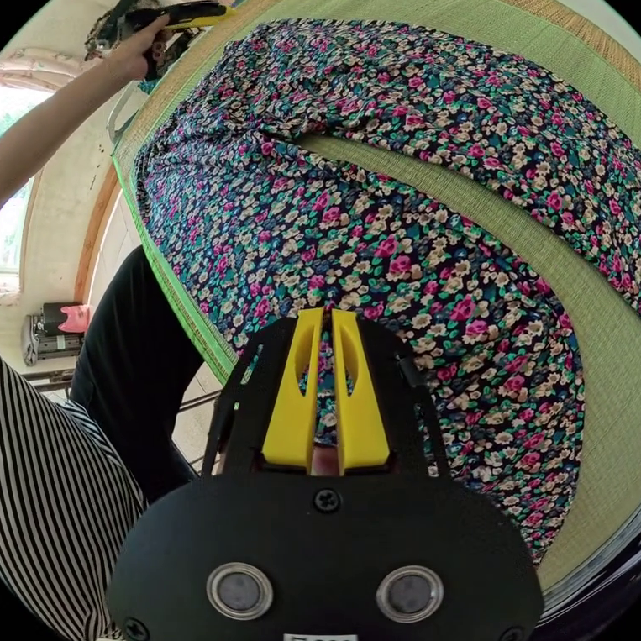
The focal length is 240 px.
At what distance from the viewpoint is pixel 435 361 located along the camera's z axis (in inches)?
5.48

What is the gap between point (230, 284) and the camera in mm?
208

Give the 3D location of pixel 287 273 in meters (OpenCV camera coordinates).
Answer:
(-0.026, -0.037, 0.184)

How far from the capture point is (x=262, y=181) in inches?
7.71

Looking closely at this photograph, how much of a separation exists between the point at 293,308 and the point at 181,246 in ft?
0.55

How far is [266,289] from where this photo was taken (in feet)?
0.62

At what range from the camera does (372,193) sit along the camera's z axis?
0.499ft

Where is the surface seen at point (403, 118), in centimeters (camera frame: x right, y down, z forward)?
(6.2, -15.3, 13.4)

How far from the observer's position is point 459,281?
0.438 feet

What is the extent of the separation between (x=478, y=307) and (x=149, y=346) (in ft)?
1.19

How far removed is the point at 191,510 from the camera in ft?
0.13

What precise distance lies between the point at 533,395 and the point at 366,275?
143 millimetres

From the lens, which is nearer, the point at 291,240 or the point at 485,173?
the point at 485,173

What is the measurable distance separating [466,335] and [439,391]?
0.134 feet

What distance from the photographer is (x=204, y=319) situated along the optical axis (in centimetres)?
22.6

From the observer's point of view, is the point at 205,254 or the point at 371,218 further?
the point at 205,254

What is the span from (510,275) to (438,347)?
0.07 metres

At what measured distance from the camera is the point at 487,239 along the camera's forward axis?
0.12m

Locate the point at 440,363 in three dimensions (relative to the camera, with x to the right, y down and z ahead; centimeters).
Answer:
(7.7, 2.8, 13.8)

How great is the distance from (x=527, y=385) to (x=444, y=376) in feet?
0.19

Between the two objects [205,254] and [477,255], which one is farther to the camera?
[205,254]
